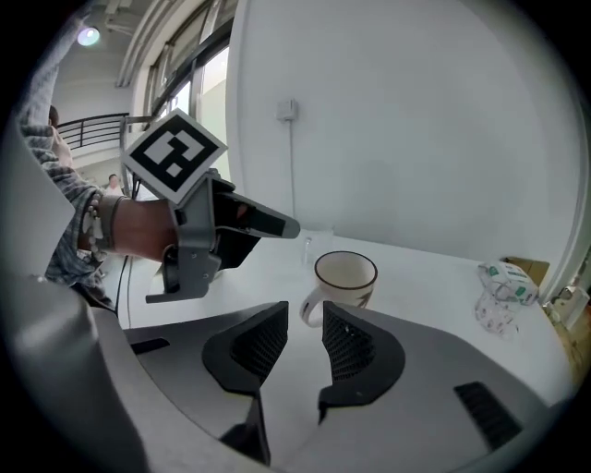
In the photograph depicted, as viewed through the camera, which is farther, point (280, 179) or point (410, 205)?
point (280, 179)

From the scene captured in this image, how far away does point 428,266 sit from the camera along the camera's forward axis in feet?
0.886

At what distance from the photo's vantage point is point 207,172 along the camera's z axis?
8.8cm

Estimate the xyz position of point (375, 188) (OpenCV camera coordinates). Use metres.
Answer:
(0.276, -0.170, 0.462)

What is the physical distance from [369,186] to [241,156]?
2.052 ft

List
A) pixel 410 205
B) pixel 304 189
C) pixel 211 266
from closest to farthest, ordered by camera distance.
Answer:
pixel 211 266
pixel 410 205
pixel 304 189

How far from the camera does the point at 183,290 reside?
0.307 ft

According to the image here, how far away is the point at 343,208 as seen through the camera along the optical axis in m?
0.540

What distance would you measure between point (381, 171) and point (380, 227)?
0.212 metres

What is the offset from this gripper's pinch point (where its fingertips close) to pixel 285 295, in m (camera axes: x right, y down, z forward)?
(-0.020, 0.060, 0.145)

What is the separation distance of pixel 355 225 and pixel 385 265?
0.880 ft

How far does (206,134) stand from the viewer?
0.083 m

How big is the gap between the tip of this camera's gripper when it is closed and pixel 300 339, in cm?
11.5

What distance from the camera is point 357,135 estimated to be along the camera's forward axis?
16.43 inches

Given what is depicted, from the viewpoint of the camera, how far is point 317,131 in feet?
1.543

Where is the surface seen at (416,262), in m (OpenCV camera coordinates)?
(0.298, 0.070, 0.291)

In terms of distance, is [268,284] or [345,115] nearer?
[268,284]

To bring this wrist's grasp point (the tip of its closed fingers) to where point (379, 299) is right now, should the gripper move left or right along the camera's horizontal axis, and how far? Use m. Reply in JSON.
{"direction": "right", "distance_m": 0.148}

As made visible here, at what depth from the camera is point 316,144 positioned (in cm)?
49.2

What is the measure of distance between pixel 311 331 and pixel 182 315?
249mm

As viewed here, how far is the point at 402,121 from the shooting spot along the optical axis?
33.2 cm

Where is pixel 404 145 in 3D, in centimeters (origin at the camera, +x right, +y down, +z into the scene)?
(35.7, -30.9, 36.3)

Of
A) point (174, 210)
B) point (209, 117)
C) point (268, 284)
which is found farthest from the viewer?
point (209, 117)

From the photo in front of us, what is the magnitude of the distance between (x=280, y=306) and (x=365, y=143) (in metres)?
0.555

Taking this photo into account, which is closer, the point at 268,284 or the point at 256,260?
the point at 268,284

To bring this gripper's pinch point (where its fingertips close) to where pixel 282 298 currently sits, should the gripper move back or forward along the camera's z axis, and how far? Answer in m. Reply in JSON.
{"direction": "forward", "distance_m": 0.138}

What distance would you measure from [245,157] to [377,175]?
62.0cm
